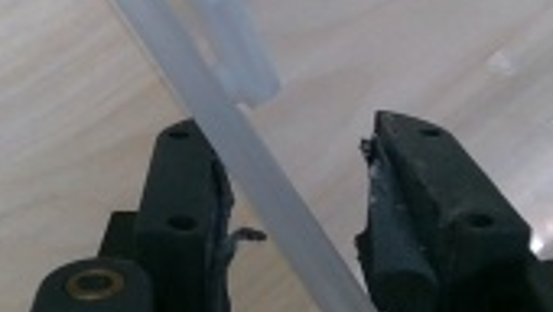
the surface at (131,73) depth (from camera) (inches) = 7.1
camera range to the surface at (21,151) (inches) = 6.9
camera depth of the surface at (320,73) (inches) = 7.2
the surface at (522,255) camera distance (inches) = 3.1
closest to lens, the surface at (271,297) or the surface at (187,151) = surface at (187,151)
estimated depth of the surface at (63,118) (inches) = 7.0
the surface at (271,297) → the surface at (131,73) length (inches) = 2.6
